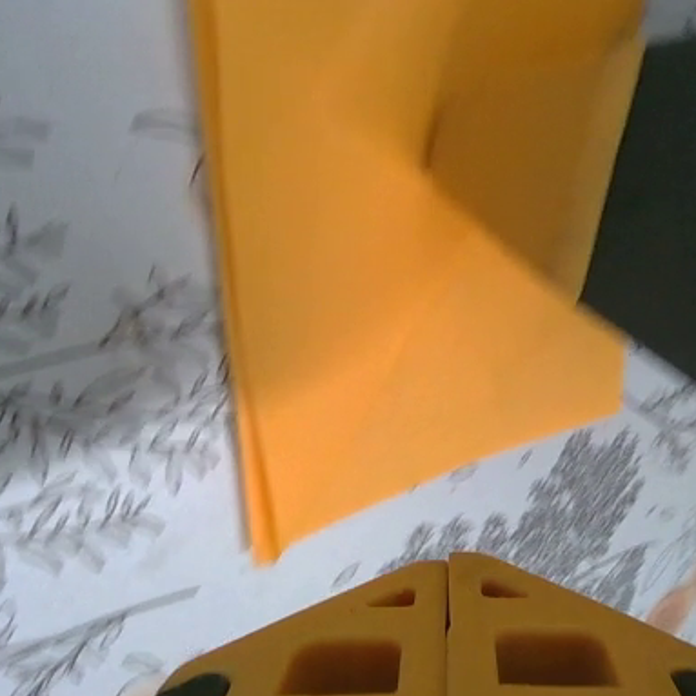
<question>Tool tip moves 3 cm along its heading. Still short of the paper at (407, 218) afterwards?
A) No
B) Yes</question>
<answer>B) Yes</answer>
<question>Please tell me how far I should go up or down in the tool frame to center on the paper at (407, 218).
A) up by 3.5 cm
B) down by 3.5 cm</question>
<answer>A) up by 3.5 cm</answer>
